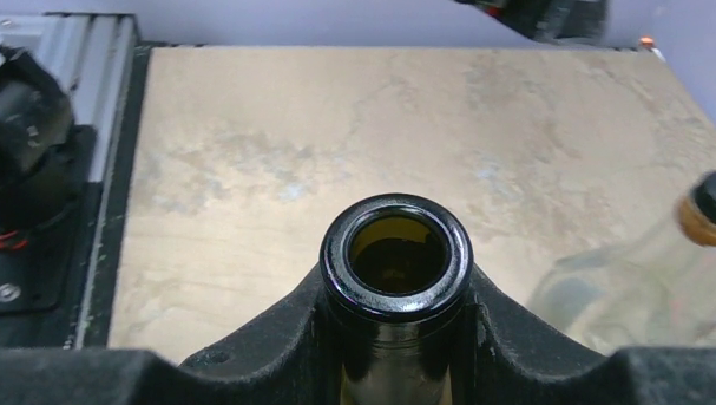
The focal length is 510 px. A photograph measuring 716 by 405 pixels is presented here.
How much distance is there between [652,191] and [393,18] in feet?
1.299

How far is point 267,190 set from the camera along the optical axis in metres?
0.509

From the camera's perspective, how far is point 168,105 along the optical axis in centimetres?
57.0

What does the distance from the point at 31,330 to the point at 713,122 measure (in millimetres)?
783

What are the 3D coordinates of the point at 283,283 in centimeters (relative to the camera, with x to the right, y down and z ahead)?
(-6.3, 7.0, 44.8)

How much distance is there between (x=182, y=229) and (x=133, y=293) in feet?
0.228

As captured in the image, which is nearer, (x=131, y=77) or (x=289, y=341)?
(x=289, y=341)

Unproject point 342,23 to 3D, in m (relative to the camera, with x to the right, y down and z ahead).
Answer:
(-0.019, -0.238, 0.686)

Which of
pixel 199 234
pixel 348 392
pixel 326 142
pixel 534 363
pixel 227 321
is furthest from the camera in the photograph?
pixel 326 142

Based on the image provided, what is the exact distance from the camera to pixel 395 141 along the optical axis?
566 mm

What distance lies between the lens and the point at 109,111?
55.0cm

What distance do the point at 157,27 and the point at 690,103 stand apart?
2.323 ft

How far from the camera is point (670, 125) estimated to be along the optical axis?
24.70 inches

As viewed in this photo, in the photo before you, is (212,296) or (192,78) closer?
(212,296)

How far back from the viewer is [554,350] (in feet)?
0.246

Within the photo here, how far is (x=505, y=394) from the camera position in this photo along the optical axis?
0.196ft

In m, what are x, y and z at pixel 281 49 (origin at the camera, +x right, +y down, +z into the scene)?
(-0.095, -0.191, 0.652)

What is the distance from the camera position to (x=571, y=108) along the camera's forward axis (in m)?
0.629

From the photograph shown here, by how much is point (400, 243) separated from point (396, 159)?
1.436 feet

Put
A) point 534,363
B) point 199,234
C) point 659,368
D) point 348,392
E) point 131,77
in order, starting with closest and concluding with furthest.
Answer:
point 659,368 < point 534,363 < point 348,392 < point 199,234 < point 131,77

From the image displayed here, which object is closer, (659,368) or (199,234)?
(659,368)

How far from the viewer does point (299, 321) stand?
0.092m

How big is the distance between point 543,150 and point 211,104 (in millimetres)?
376
